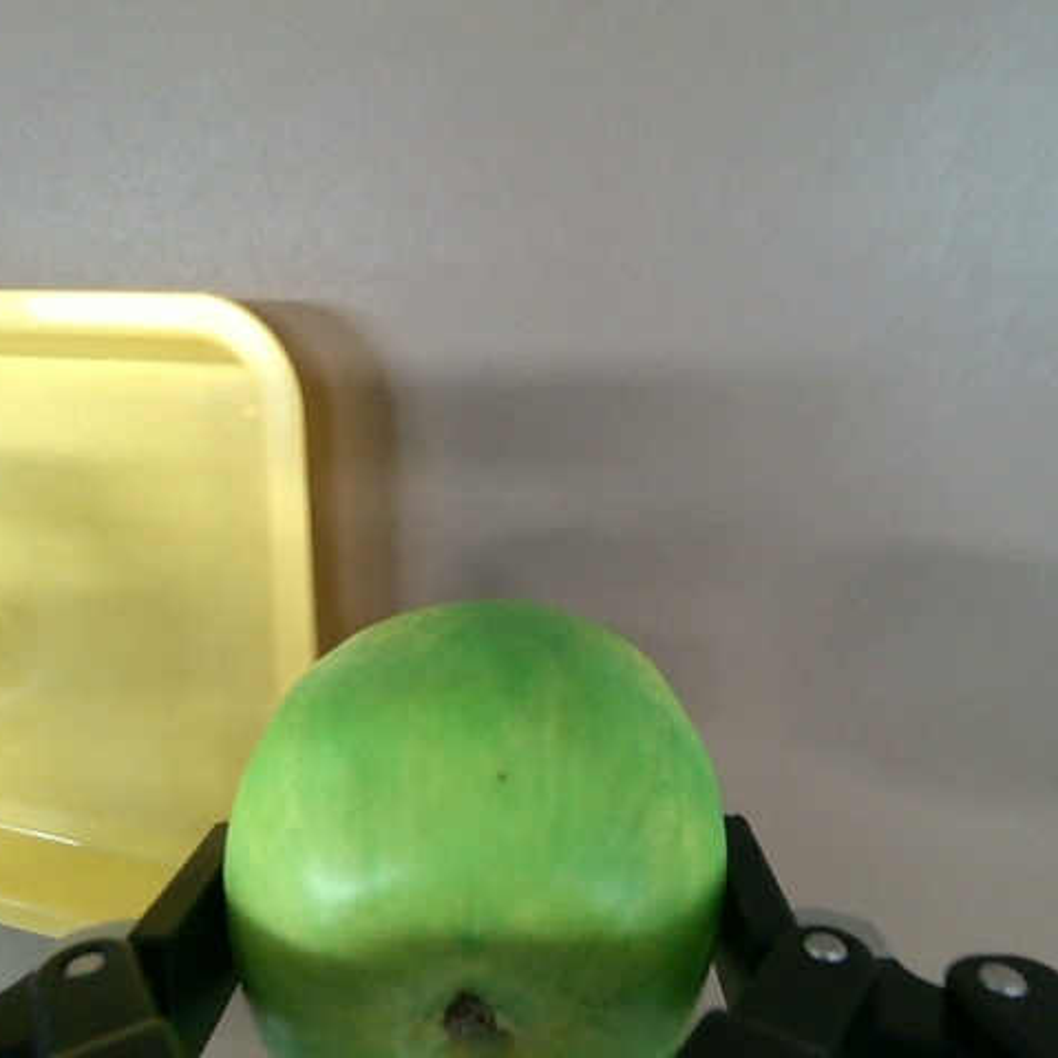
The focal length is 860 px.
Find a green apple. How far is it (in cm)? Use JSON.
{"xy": [475, 860], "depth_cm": 10.2}
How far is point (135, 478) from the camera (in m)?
0.318
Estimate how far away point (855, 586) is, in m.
0.255
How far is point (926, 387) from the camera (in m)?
0.236
